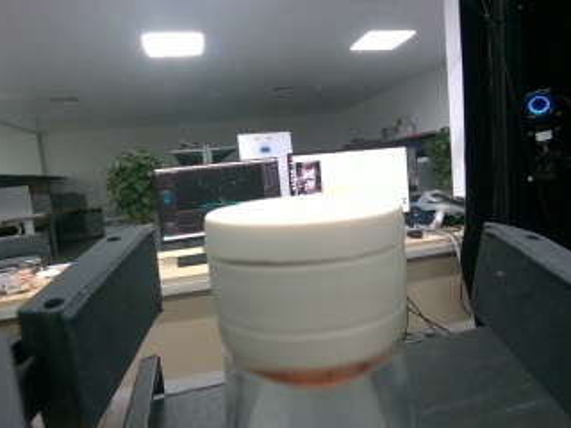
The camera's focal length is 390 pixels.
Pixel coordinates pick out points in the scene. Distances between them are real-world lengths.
Going straight from the point at 102,197 to the point at 197,38 covers 319cm.
Going straight from the point at 555,106 to the point at 191,70 covers 412cm.
Going straight from the point at 173,97 to the point at 511,138 covers 481cm.
The point at 90,93 is at a depth of 473cm.
The camera sees the point at 197,38 at a depth of 376cm.
The point at 191,70 is at a depth of 449cm.
